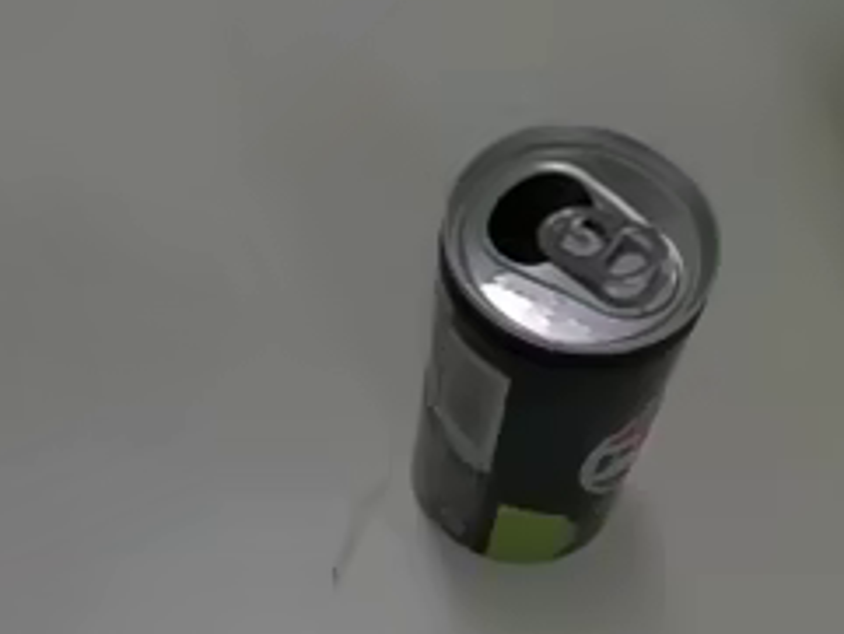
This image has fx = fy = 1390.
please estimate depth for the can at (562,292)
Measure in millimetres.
It's 253 millimetres away.
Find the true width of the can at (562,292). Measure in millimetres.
Something like 45 millimetres.
